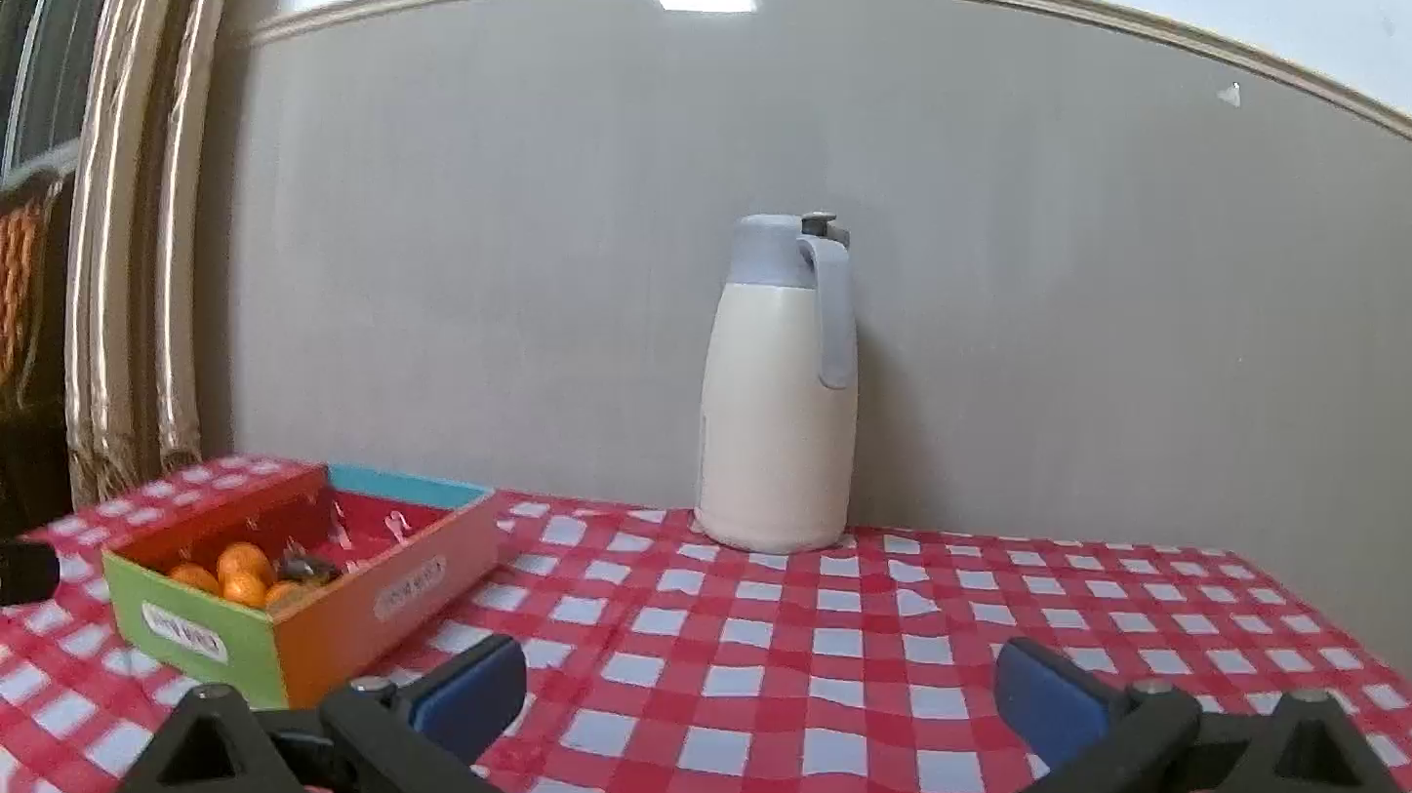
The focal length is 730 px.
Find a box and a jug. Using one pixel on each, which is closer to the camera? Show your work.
Box: at (294, 590), depth ≈ 31.5 cm
Jug: at (777, 395), depth ≈ 54.7 cm
Comparison: 31.5 < 54.7
Closer to the camera: box
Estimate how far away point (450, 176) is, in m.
0.667
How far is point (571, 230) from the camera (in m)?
0.672
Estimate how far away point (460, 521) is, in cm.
43.7
